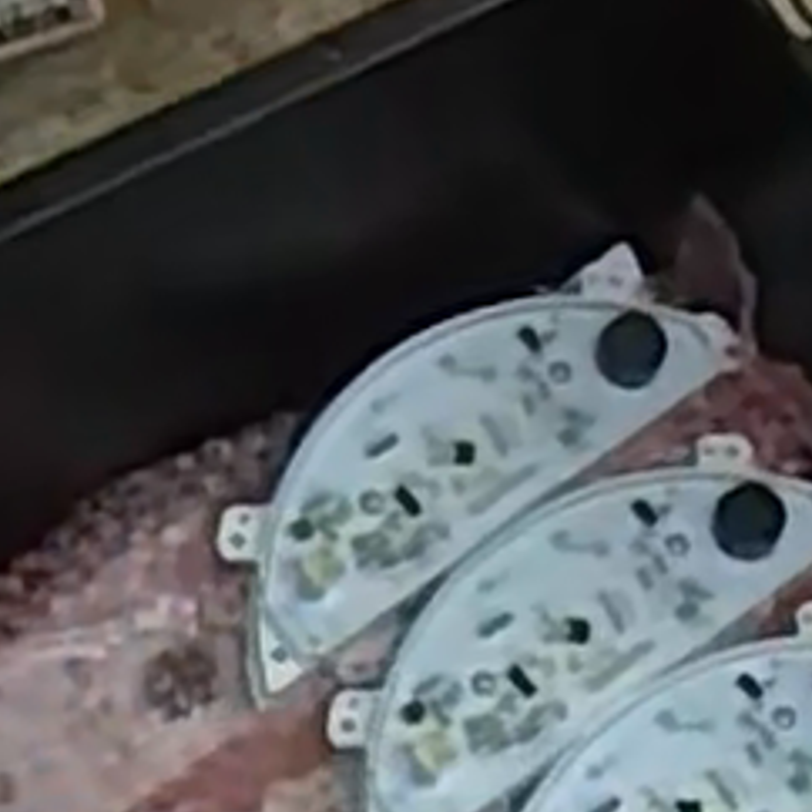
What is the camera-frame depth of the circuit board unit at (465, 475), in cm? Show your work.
Edge pixels: (249, 681), (733, 328)
Actual size parallel to the image plane ≈ 18.0 cm
Apparent size = sqrt((733 - 249)^2 + (681 - 328)^2) = 599 px
Focal length ≈ 2300 px
Depth = focal length * actual size / apparent size = 2300 * 18.0 / 599 = 69.1 cm
